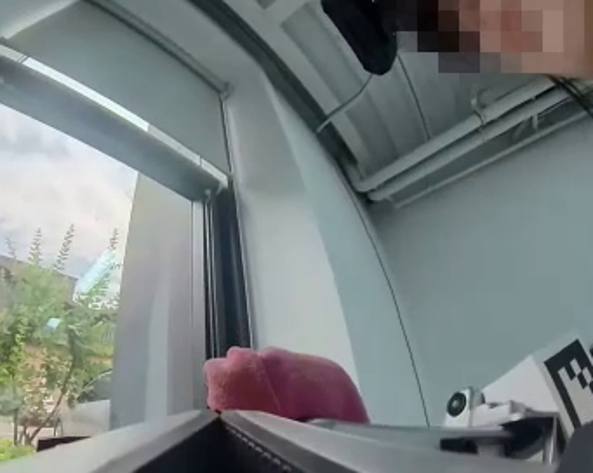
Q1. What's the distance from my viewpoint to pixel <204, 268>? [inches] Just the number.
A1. 25.5

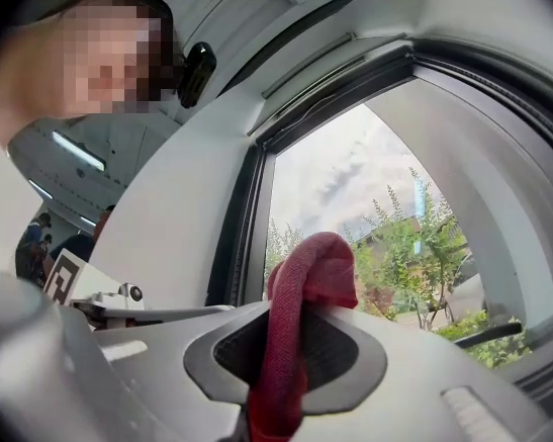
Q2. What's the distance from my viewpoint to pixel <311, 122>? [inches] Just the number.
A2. 20.6

